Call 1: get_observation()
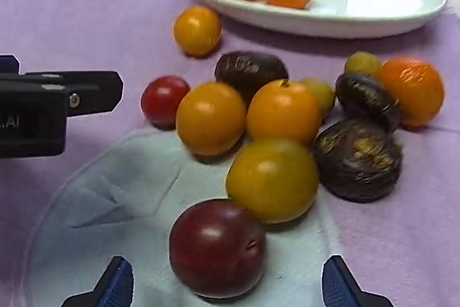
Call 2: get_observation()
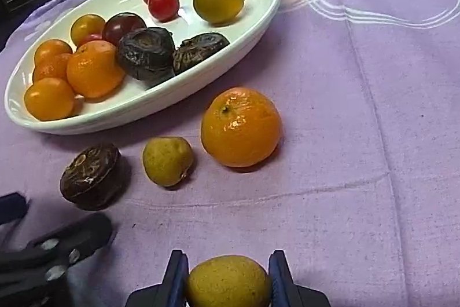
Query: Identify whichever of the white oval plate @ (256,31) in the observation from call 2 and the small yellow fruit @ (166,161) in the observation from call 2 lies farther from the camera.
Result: white oval plate
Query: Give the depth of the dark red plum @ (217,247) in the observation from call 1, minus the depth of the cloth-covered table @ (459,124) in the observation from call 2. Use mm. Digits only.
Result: -38
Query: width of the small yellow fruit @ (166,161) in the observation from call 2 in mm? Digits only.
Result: 28
